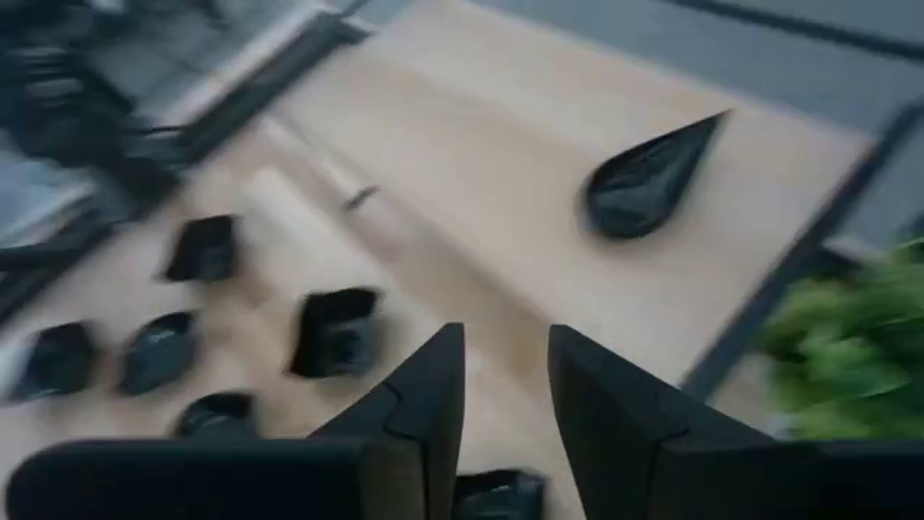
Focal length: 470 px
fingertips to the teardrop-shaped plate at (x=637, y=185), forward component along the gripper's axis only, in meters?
0.165 m.
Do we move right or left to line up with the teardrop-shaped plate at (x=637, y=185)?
Right.
